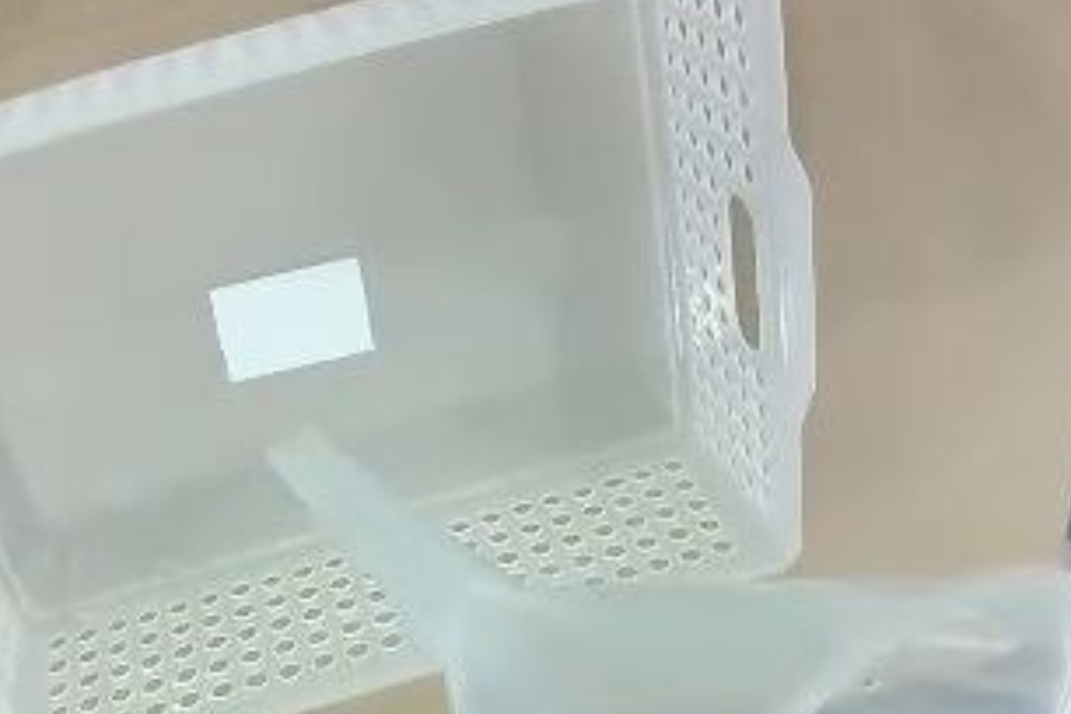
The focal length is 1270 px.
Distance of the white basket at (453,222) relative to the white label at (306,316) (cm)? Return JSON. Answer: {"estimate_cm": 5.8}
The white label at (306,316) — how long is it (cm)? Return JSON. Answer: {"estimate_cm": 5.0}
